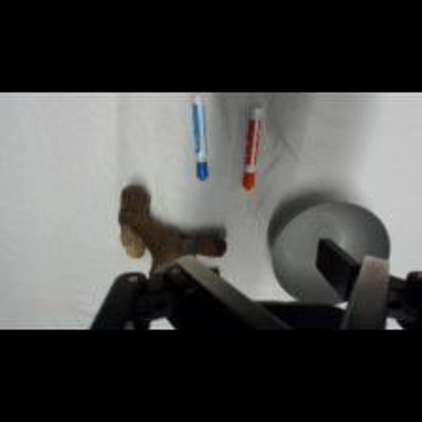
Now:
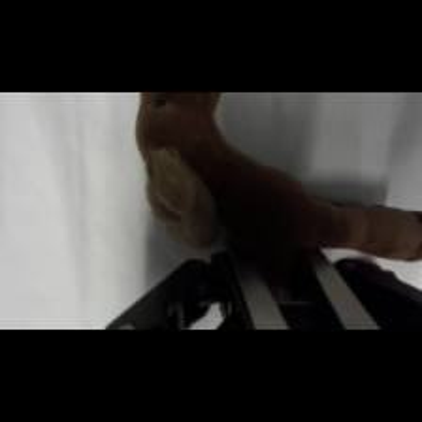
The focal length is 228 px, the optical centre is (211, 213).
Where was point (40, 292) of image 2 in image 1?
[76, 274]
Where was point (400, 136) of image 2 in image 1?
[214, 217]
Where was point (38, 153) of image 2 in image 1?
[76, 222]
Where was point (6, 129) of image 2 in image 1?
[64, 214]
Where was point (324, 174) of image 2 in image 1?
[186, 231]
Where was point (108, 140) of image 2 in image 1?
[101, 218]
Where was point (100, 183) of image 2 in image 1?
[99, 233]
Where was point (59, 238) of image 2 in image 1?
[83, 253]
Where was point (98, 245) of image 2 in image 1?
[99, 256]
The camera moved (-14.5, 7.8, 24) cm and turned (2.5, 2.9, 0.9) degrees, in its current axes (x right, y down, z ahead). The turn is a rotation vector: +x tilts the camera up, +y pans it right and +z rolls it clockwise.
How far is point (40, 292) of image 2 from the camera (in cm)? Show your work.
Match in image 1: (76, 274)
Lens distortion: small
Without the rotation = (76, 274) rotated by (-2.5, -2.9, -0.9) degrees = (59, 289)
Parallax in x = 59 - 40 = 19 px
Pixels from centre = 59 - 211 = -152 px
Depth = (focal length * move right - pixels from centre * move ahead) / parallax = (228 * (-14.5) - (-152) * 24) / 19 = (-3306 - (-3648)) / 19 = 342 / 19 = 18.0 cm
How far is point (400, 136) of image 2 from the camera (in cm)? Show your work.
Match in image 1: (214, 217)
Lens distortion: small
Without the rotation = (214, 217) rotated by (-2.5, -2.9, -0.9) degrees = (203, 227)
Parallax in x = 203 - 400 = -197 px
Pixels from centre = 203 - 211 = -8 px
Depth = (focal length * move right - pixels from centre * move ahead) / parallax = (228 * (-14.5) - (-8) * 24) / (-197) = (-3306 - (-192)) / (-197) = -3114 / (-197) = 15.8 cm
